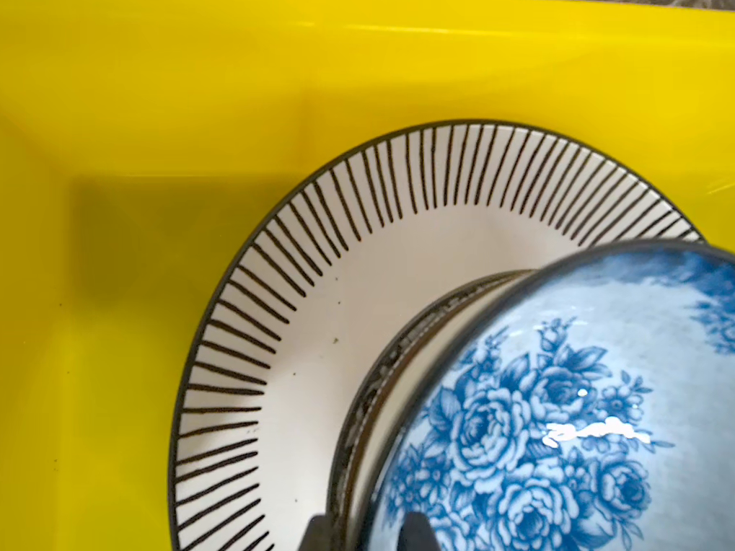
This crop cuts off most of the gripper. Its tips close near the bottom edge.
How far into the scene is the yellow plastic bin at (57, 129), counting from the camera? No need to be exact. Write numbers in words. sixteen centimetres
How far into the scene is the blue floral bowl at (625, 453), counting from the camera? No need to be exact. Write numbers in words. thirteen centimetres
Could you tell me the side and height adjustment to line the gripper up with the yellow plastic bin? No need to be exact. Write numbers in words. left by ten centimetres / up by five centimetres
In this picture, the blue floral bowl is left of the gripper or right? right
